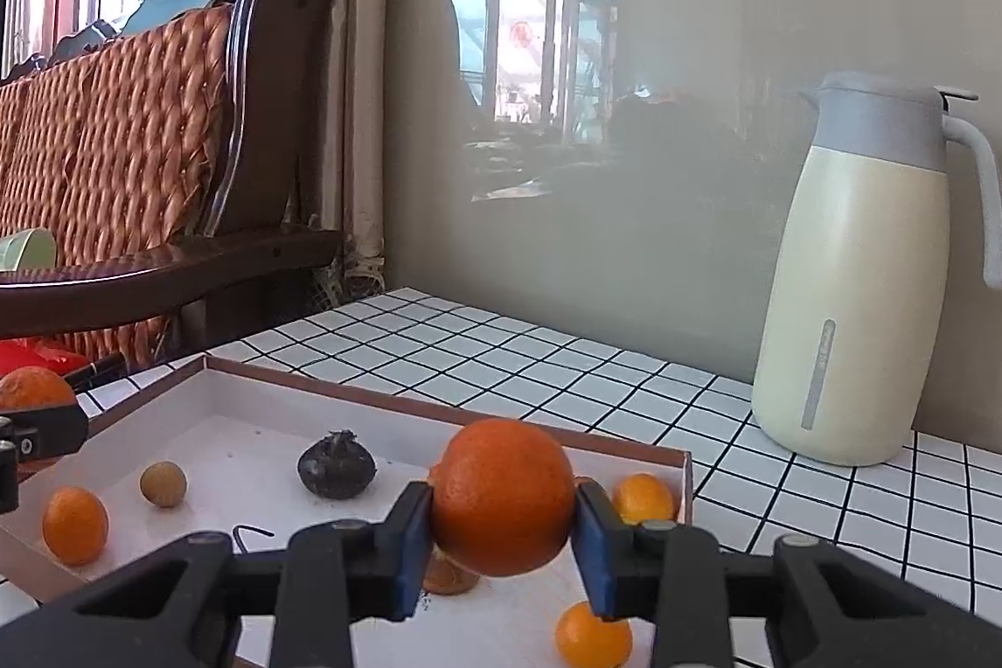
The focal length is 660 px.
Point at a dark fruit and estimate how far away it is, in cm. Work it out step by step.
Pixel: (337, 465)
Endpoints: (310, 491), (363, 446)
Size in pixels = √((363 - 310)² + (491 - 446)²) = 70 px
Real size ≈ 4.0 cm
Depth = focal length × real size / size in pixels = 660 × 4.0 / 70 = 37.7 cm
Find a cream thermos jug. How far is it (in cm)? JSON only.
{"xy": [861, 264], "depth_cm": 38.1}
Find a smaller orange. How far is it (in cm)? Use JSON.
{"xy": [589, 643], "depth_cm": 24.2}
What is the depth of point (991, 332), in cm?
44.0
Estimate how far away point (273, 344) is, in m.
0.579
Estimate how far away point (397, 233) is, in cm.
80.4
